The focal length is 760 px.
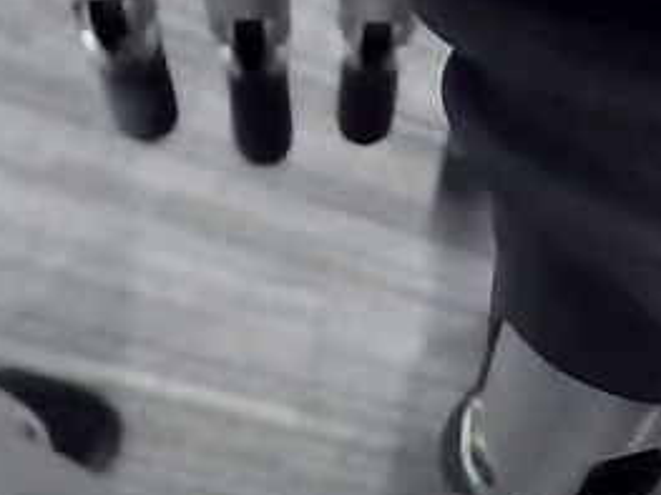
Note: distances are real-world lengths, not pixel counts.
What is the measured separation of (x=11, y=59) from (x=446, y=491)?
0.508m

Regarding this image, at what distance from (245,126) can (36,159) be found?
17.29 inches

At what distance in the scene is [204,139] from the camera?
62.7 cm

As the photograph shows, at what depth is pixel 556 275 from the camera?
0.097 meters

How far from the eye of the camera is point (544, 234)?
3.53 inches

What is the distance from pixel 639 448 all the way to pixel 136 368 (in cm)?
51.3

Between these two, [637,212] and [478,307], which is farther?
[478,307]

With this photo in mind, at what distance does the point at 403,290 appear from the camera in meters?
0.670

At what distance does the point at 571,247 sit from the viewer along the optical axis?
8.8cm

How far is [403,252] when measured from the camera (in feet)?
2.202

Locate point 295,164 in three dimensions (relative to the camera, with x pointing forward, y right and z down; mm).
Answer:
(645, -30, -69)

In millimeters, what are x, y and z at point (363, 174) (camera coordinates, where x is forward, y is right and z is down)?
(665, 28, -63)

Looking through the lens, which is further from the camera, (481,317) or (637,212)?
(481,317)

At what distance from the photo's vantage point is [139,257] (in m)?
0.609

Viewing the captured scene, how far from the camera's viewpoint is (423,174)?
26.73 inches

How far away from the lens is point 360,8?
14.0 centimetres

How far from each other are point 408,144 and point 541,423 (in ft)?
1.793

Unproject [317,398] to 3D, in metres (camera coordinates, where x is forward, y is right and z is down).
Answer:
(0.644, -0.011, 0.129)

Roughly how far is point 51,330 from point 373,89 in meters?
0.489

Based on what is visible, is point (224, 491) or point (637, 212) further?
point (224, 491)

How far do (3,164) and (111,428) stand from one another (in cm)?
22.1
